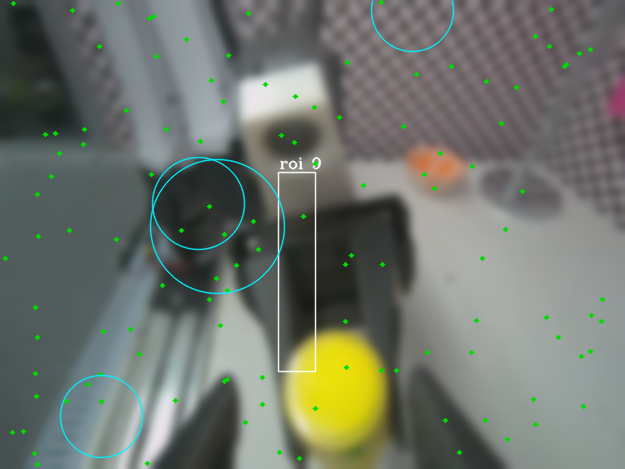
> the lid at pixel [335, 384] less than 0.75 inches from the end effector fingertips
yes
